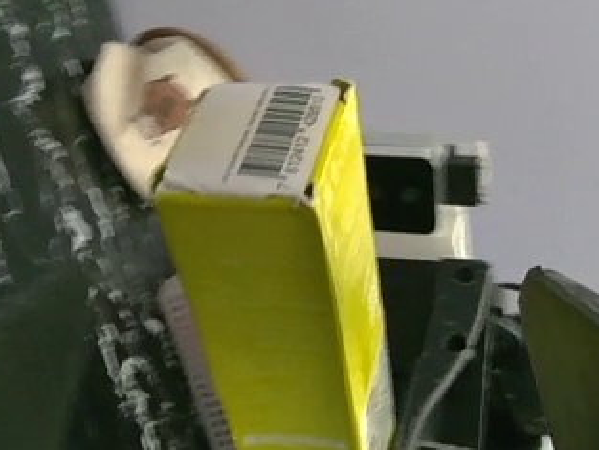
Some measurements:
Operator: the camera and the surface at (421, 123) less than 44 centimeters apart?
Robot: no
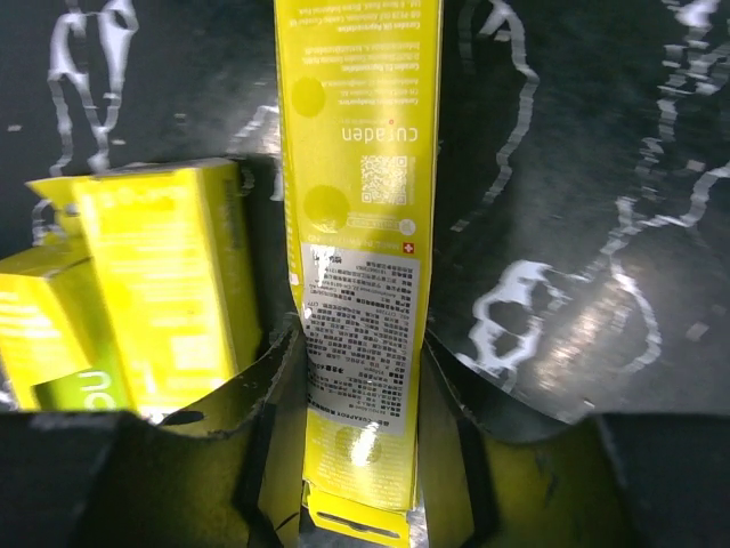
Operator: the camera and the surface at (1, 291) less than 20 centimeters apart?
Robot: yes
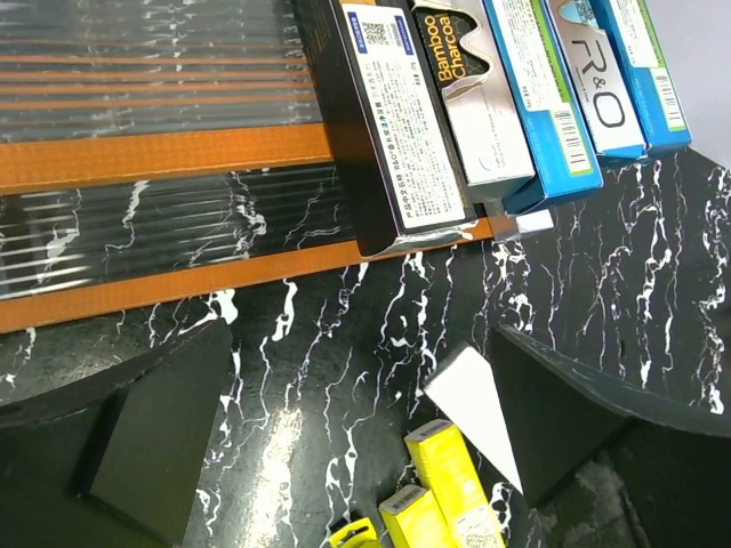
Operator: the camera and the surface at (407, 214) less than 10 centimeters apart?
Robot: no
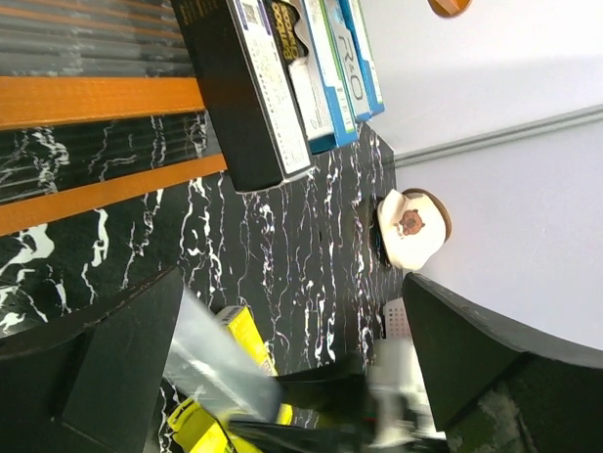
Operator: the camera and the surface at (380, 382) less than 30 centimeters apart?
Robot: yes
